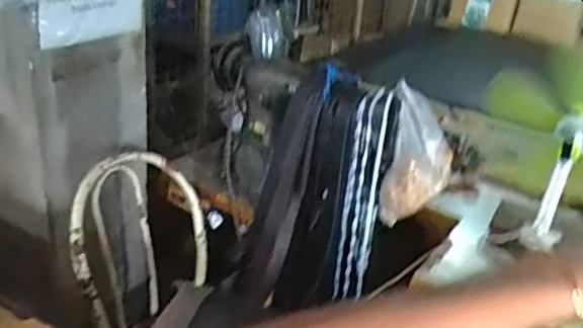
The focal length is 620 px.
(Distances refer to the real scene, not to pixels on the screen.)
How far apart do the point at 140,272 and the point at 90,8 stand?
0.743 meters

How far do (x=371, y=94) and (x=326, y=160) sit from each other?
0.220 metres

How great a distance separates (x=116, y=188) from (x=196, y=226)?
226 mm

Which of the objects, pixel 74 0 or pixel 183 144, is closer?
pixel 74 0

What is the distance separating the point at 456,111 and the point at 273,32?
1038 millimetres

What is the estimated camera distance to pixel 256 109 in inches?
59.82

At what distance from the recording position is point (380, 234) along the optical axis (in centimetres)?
150.6

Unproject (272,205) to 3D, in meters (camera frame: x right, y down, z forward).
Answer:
(-0.045, 0.099, 1.488)

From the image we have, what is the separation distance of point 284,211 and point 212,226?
0.240 m

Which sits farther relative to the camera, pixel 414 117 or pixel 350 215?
pixel 350 215

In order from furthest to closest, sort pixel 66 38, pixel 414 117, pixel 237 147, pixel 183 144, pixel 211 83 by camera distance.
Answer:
pixel 183 144 → pixel 211 83 → pixel 237 147 → pixel 66 38 → pixel 414 117

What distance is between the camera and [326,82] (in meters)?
1.370

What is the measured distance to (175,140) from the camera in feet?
7.857

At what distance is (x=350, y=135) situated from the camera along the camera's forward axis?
4.475ft

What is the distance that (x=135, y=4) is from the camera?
63.31 inches

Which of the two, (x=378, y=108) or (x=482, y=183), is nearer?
(x=378, y=108)

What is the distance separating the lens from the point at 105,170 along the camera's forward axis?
1355 mm

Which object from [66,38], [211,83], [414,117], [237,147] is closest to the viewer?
[414,117]

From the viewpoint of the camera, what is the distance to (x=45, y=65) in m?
1.204

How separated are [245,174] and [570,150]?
77.7 centimetres

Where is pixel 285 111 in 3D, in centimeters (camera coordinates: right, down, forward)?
(-1.4, -12.8, 150.8)

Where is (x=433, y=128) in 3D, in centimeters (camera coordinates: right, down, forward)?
(30.7, -7.7, 132.7)

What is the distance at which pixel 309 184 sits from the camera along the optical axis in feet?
4.847
